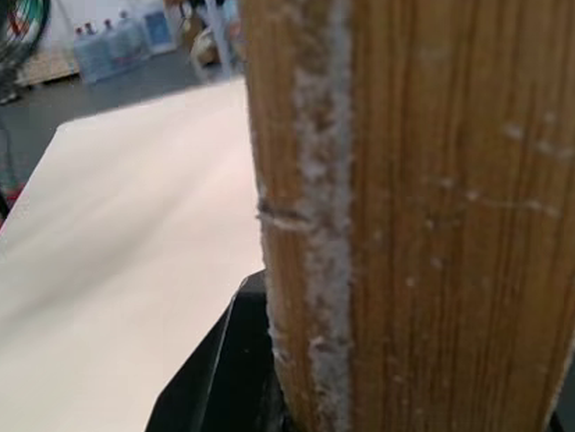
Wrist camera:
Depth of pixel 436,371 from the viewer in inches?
about 2.0 in
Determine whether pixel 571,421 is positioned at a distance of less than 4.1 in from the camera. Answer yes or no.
yes
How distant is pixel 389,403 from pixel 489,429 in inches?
about 0.5 in
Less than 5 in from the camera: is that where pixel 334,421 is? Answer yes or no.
yes
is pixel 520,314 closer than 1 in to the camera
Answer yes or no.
no
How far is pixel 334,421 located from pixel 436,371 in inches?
about 0.5 in
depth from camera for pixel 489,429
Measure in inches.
about 2.1 in
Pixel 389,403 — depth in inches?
about 2.1 in
